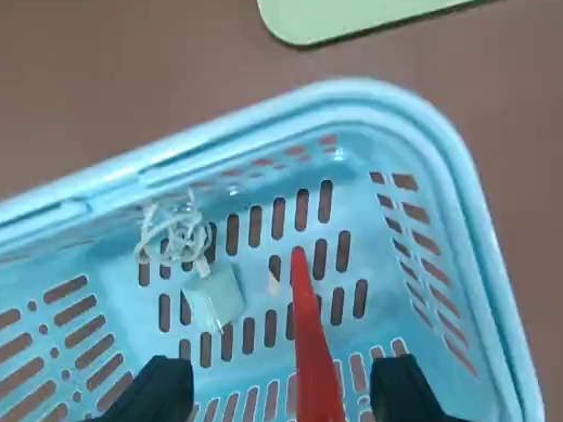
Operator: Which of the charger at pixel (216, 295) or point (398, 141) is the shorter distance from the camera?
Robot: point (398, 141)
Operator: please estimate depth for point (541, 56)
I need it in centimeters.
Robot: 33.4 cm
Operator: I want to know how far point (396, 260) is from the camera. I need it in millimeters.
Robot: 354 mm
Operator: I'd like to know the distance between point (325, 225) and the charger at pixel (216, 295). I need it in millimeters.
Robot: 112 mm
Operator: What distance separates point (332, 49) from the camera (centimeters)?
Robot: 35.1 cm
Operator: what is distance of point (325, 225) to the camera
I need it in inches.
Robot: 14.7 in
